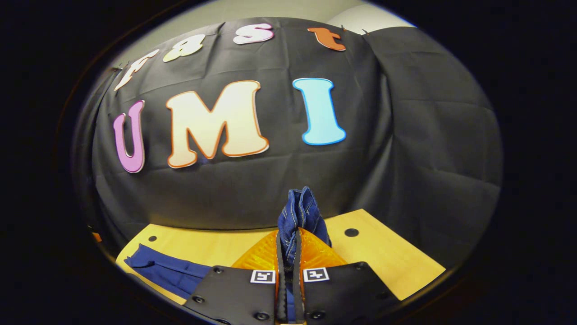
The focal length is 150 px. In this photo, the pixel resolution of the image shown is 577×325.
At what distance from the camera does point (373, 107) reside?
527mm

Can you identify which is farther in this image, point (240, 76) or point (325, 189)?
point (325, 189)

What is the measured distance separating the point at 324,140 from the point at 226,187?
0.42 m

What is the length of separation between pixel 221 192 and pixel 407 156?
0.85m

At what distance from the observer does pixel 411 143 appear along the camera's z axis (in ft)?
1.59

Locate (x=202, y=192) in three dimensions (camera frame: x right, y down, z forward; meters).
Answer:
(-0.358, 0.126, 0.510)

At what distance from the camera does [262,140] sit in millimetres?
479

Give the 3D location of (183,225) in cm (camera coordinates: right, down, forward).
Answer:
(-53.6, 34.2, 52.5)

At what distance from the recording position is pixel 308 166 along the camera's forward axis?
521 mm

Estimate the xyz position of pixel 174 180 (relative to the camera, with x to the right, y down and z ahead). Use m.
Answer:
(-0.489, 0.071, 0.466)

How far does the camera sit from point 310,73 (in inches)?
18.00

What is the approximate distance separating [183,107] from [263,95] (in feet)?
1.08

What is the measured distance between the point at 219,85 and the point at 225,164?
0.35 metres

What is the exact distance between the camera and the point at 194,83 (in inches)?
15.23

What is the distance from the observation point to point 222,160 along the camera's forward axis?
1.597 feet

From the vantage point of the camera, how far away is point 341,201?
0.61m

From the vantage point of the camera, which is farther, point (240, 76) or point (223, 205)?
point (223, 205)

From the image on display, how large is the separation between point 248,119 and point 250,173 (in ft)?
0.72

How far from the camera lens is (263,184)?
0.53 m

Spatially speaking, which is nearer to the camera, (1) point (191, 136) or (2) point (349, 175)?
(1) point (191, 136)

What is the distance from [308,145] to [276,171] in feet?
0.51
